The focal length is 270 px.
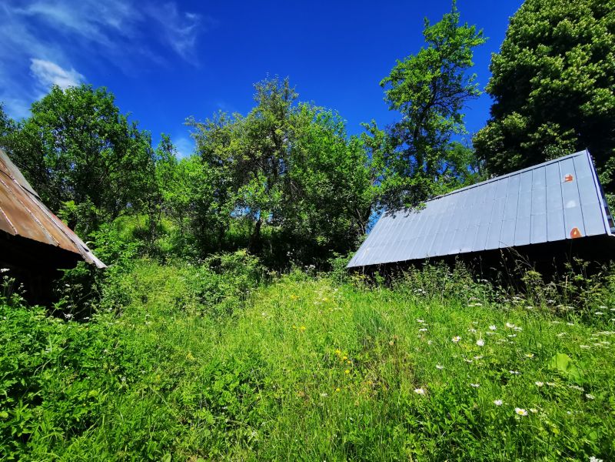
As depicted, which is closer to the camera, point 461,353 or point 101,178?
point 461,353

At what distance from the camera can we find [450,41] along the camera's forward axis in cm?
1516

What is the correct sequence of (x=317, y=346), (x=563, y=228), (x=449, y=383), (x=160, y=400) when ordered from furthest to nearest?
(x=563, y=228)
(x=317, y=346)
(x=160, y=400)
(x=449, y=383)

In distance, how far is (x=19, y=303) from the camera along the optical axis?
363cm

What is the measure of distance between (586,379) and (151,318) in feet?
22.4

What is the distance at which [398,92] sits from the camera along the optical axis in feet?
54.2

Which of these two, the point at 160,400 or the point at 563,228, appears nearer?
the point at 160,400

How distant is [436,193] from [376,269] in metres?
8.38

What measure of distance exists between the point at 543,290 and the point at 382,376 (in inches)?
144

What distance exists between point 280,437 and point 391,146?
675 inches

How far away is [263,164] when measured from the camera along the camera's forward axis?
1628cm

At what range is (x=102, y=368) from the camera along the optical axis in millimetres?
3033

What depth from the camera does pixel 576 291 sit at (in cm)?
474

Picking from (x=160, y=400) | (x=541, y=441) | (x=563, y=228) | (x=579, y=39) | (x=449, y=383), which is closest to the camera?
(x=541, y=441)

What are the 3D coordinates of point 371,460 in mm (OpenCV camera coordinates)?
(509, 1814, 2119)

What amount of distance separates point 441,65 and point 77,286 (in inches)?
762

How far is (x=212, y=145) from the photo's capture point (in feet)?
53.5

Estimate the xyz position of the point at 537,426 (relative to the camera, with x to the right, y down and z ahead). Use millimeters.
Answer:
(1733, 1467, 2012)

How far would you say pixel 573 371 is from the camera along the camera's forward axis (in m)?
2.58

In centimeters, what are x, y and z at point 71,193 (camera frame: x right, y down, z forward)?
(-1379, -218, 1564)

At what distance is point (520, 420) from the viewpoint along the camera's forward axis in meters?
2.07

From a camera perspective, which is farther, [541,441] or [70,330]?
[70,330]

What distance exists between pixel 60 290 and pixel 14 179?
8.00 ft
